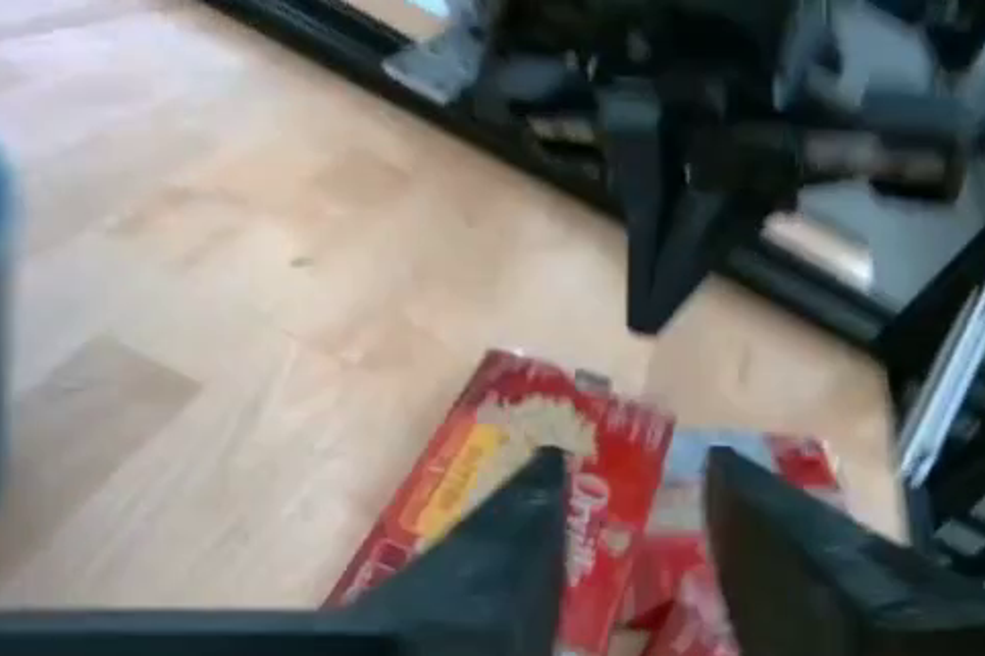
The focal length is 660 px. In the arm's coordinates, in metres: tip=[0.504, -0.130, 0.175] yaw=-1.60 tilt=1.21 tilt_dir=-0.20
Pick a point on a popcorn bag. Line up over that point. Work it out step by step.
Popcorn bag: pixel (527, 408)
Spot straight below the gripper: below the picture
Gap right in the picture ≈ 0.022 m
Gap up in the picture ≈ 0.145 m
Picture right, in the arm's axes = (cos(yaw), sin(yaw)) = (cos(-1.60), sin(-1.60)) = (-0.029, -1.000)
Picture up, in the arm's axes = (-sin(yaw), cos(yaw)) = (1.000, -0.029)
Move = gap right × picture right + gap up × picture up = 0.022 × (-0.029, -1.000) + 0.145 × (1.000, -0.029) = (0.144, -0.026) m
Goal = tip + move = (0.504, -0.130) + (0.144, -0.026) = (0.648, -0.156) m
Distance to move = √(0.144² + (-0.026)²) = 0.146 m
Lined up before moving (within 0.02 m)? 0.146 ≥ 0.02, so no
